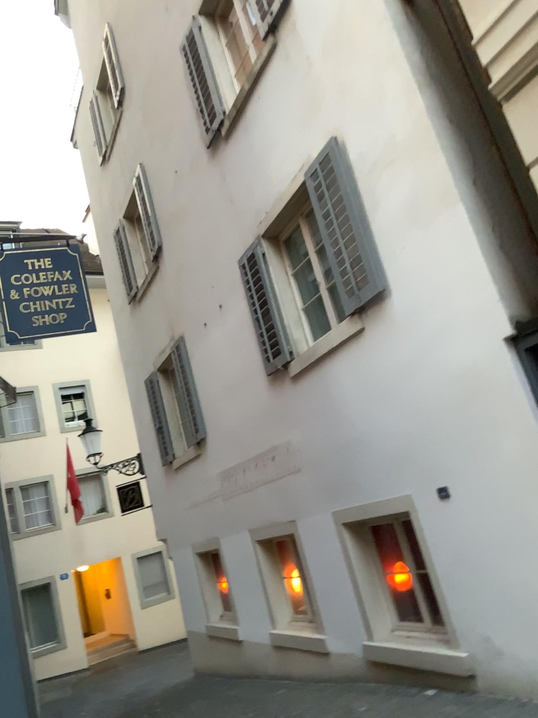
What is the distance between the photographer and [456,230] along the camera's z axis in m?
3.93

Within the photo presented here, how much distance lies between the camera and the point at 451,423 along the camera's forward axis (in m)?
4.16

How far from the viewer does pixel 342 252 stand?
4953mm

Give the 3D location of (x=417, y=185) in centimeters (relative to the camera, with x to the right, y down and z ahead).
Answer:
(106, -117, 420)

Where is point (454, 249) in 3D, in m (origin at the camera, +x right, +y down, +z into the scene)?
(1.25, -0.68, 3.97)

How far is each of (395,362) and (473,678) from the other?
2.32 metres

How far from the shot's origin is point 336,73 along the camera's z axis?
4812 millimetres

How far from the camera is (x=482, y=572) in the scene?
13.3 feet

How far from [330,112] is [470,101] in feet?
3.72

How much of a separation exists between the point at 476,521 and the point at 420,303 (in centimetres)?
156

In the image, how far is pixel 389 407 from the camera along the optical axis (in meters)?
4.70

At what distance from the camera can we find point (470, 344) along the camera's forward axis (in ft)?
12.9

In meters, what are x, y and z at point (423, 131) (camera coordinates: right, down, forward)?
(1.07, -1.51, 4.10)

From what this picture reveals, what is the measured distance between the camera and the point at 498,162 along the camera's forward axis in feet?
13.4

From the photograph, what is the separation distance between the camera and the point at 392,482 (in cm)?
478

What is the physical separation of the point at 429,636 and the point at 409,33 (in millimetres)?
4607
